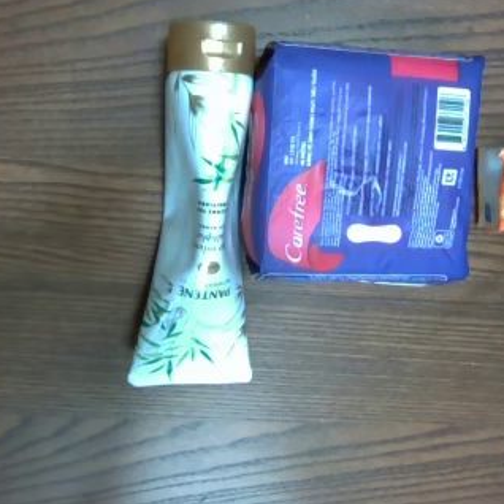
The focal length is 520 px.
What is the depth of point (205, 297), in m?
0.291
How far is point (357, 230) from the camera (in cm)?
27.4
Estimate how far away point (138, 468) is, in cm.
34.2
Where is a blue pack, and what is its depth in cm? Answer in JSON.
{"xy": [358, 175], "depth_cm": 26.8}
